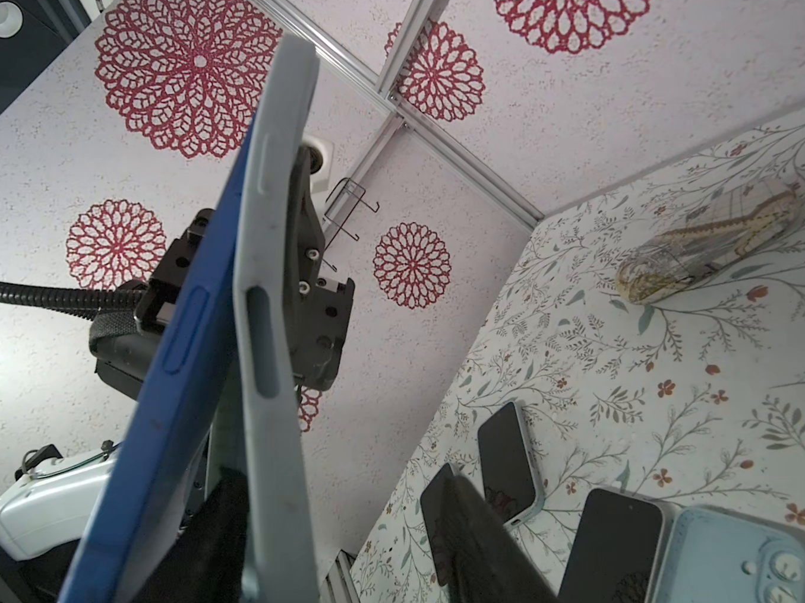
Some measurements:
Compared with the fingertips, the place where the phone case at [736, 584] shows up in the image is lower.
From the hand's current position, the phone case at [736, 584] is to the right.
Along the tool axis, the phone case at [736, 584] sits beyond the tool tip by 7 centimeters.
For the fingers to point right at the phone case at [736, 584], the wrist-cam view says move down.
